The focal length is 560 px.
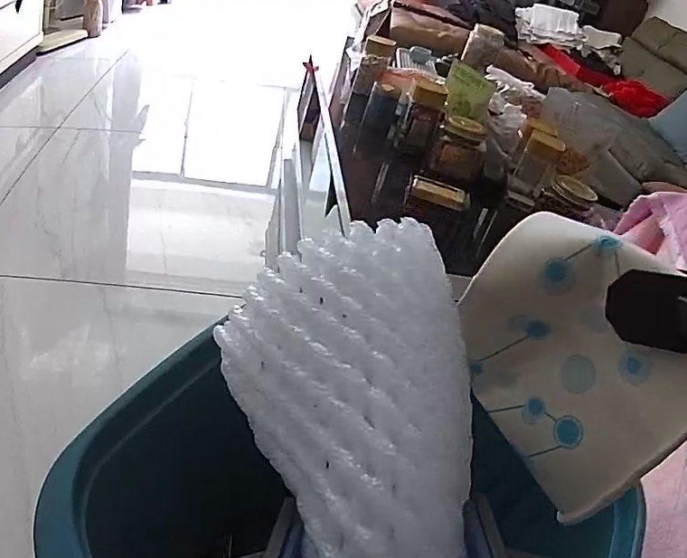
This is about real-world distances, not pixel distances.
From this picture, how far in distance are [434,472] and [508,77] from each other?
1536mm

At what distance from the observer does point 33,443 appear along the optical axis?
84.4 centimetres

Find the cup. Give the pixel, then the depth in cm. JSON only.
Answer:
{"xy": [569, 377], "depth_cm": 14.6}

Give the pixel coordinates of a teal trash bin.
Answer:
(108, 477)

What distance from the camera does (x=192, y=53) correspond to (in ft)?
8.594

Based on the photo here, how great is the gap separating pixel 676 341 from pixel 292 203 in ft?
5.193

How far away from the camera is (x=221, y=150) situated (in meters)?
1.866

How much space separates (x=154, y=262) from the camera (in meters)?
1.323

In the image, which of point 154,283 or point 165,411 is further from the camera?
point 154,283

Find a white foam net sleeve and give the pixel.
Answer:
(352, 368)

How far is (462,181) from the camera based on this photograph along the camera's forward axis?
1.033m

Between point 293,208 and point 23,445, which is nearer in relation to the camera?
point 23,445

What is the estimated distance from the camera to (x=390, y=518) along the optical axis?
105 mm

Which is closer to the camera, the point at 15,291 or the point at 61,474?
the point at 61,474

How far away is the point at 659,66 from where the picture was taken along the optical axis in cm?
237.8

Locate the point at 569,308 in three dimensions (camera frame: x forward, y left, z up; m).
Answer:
(0.147, -0.063, -0.007)

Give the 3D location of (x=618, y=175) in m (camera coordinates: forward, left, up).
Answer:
(1.779, -0.955, 0.396)

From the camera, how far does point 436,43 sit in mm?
2035

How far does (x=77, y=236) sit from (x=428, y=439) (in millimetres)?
1418

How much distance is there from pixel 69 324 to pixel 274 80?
1802 millimetres
